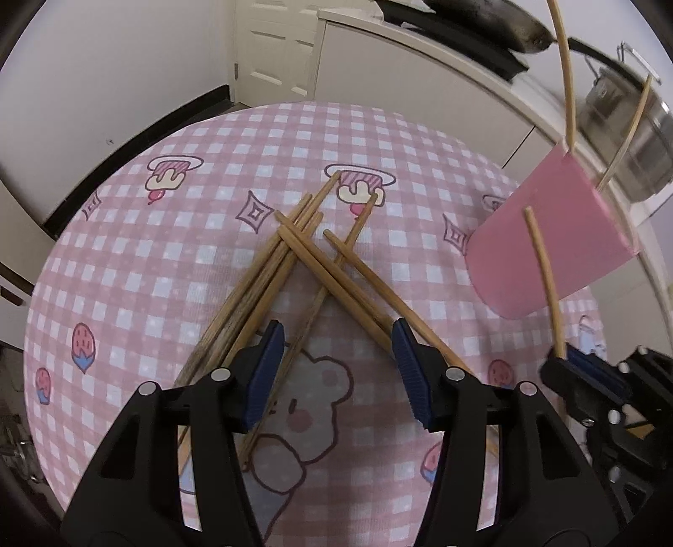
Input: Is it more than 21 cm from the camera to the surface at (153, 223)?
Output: No.
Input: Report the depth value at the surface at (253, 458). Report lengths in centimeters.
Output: 9.7 cm.
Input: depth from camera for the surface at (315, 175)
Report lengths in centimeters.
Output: 18.3 cm.
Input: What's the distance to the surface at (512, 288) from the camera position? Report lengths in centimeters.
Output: 13.6 cm.
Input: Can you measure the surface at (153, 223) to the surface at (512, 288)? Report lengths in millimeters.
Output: 239 mm.
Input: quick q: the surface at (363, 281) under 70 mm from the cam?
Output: No.
